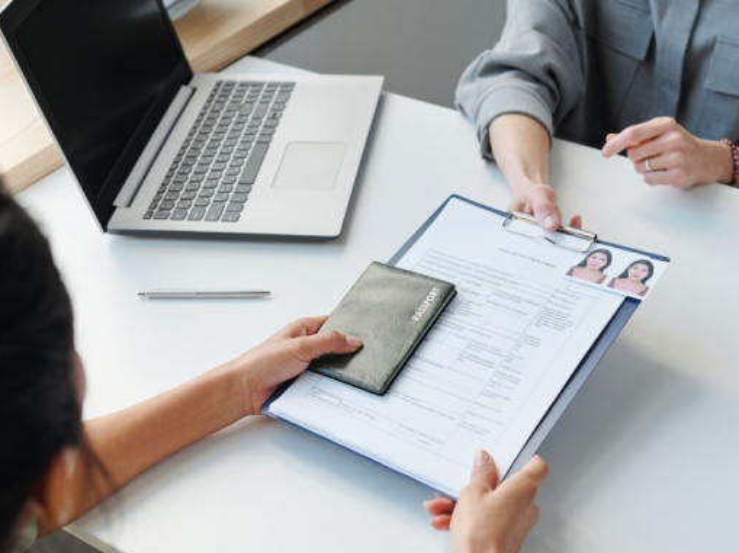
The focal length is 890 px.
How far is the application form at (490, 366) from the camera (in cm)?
80.6
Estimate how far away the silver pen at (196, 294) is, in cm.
94.7
